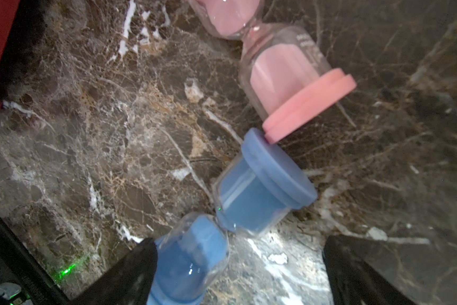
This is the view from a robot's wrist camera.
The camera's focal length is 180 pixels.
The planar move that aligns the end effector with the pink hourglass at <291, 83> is 2.1 cm right and 7.6 cm up.
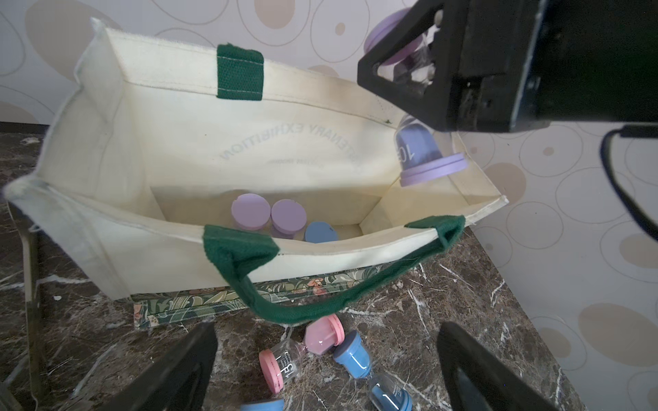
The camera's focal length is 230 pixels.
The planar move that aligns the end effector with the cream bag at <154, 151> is 15.6 cm left and 3.4 cm up.
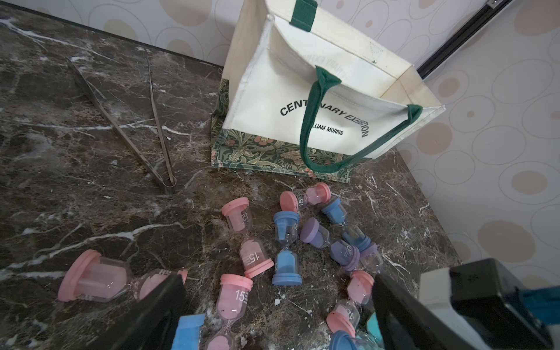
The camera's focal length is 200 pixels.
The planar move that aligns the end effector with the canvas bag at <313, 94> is 4.1 cm right and 6.4 cm up.
